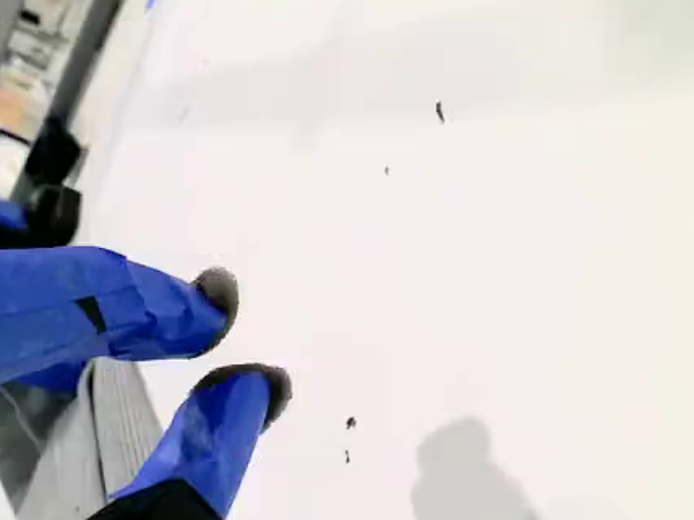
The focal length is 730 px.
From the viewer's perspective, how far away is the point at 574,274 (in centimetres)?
11.9

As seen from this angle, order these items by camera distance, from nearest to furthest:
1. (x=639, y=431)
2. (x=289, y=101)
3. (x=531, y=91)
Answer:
(x=639, y=431)
(x=531, y=91)
(x=289, y=101)

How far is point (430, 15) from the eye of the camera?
181 millimetres

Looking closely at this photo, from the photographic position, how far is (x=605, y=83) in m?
0.125

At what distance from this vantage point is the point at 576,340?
115 millimetres

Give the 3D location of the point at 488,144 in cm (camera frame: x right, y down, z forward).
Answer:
(2.8, -2.2, 14.6)

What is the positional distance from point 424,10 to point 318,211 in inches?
2.24

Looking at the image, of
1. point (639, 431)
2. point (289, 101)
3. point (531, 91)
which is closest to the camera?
point (639, 431)

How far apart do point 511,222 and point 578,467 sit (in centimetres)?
4.6

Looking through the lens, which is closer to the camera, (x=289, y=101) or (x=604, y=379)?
(x=604, y=379)

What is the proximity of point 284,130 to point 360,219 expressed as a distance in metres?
0.073

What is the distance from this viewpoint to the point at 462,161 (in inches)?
5.95

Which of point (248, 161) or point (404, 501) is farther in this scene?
point (248, 161)

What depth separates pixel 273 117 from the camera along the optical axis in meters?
0.253

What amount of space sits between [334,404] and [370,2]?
0.377ft

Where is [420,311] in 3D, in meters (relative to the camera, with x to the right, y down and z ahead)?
(0.015, 0.011, 0.149)

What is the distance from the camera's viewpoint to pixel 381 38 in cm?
19.9

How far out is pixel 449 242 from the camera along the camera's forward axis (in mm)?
147

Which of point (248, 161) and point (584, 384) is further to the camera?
point (248, 161)

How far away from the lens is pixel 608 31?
0.419 ft

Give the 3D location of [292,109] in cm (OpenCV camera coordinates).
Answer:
(-1.8, -4.9, 24.1)
